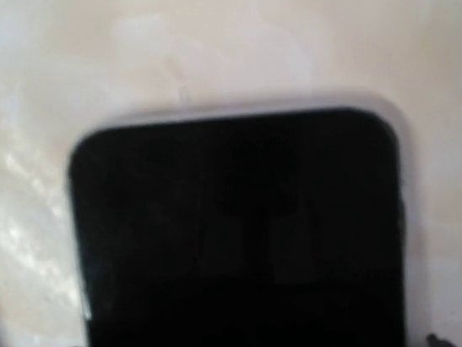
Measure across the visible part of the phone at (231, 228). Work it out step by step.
Real size ~ 7.0 cm
Edge pixels: (75, 231), (402, 226)
Apparent size = sqrt((402 - 75)**2 + (231 - 226)**2) = 327 px
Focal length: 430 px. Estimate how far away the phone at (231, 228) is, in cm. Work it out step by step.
Depth = focal length * real size / apparent size = 430 * 7.0 / 327 = 9.2 cm
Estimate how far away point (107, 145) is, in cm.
8.8
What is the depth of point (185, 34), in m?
0.090
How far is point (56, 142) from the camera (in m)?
0.092
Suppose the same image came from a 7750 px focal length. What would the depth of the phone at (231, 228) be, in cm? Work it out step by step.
Depth = focal length * real size / apparent size = 7750 * 7.0 / 327 = 165.9 cm
